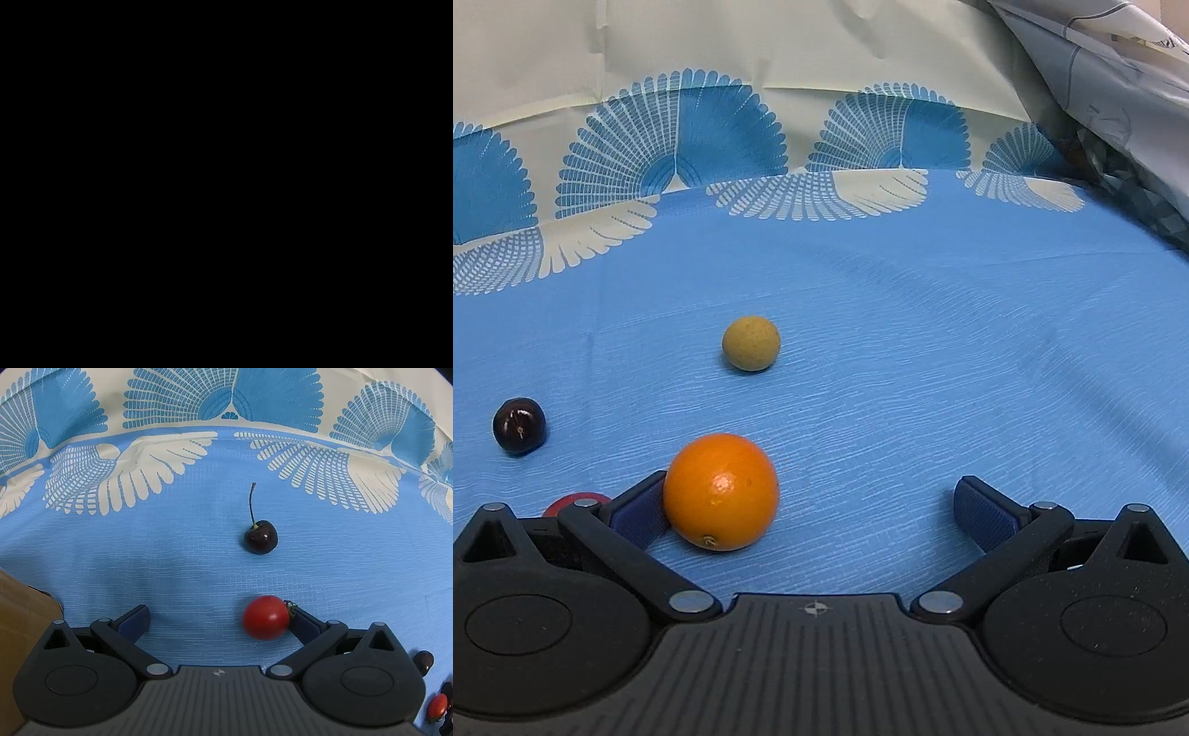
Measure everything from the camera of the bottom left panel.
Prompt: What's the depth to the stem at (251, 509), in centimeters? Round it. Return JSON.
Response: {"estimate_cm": 19}

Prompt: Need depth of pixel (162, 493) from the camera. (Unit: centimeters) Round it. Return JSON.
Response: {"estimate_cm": 19}

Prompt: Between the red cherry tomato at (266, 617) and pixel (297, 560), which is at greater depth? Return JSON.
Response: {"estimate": "pixel (297, 560)"}

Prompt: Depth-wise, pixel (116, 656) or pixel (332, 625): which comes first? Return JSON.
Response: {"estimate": "pixel (116, 656)"}

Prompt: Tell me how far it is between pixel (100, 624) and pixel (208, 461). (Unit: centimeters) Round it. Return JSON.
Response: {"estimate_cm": 19}

